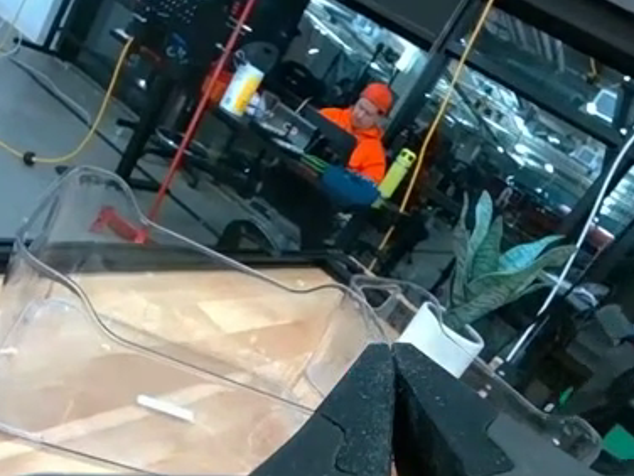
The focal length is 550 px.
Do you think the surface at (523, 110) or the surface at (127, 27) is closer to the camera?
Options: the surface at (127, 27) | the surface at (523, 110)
the surface at (127, 27)

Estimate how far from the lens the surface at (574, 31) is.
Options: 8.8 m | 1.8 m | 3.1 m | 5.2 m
3.1 m

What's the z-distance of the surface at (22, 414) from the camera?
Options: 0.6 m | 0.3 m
0.3 m

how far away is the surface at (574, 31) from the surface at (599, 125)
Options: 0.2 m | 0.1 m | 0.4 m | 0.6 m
0.6 m

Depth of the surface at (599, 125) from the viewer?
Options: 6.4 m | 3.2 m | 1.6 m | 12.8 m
3.2 m

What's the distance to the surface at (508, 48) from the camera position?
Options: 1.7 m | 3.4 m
3.4 m

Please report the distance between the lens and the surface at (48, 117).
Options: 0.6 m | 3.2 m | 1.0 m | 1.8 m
3.2 m

